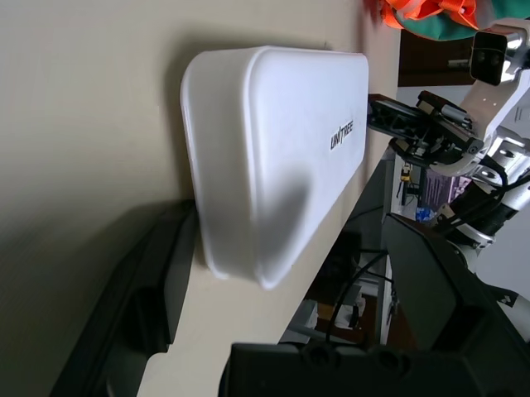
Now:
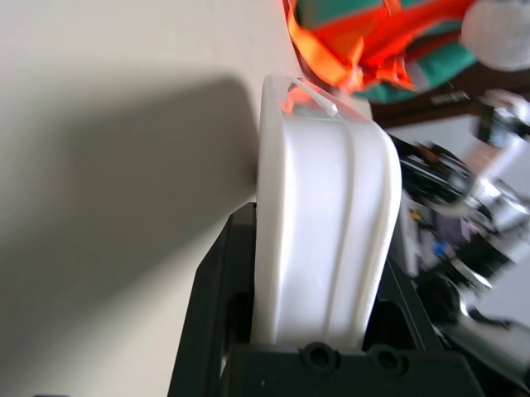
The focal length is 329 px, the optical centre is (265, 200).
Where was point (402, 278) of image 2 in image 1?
on the gripper
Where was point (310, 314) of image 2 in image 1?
out of view
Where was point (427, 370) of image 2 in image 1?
on the gripper
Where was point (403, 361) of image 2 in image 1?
on the gripper
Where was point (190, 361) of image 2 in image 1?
on the gripper
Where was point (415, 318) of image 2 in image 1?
on the gripper
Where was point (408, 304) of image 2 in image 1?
on the gripper
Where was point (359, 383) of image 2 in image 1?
on the gripper
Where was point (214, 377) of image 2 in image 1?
on the gripper
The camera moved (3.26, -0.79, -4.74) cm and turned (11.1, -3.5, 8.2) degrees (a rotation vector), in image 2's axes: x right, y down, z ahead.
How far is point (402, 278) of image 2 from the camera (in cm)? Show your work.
In image 1: it moves with the camera, so can't triangulate
Depth ≈ 9.1 cm
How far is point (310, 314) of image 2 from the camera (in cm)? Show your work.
In image 1: out of view, so can't triangulate
Depth ≈ 7.5 cm
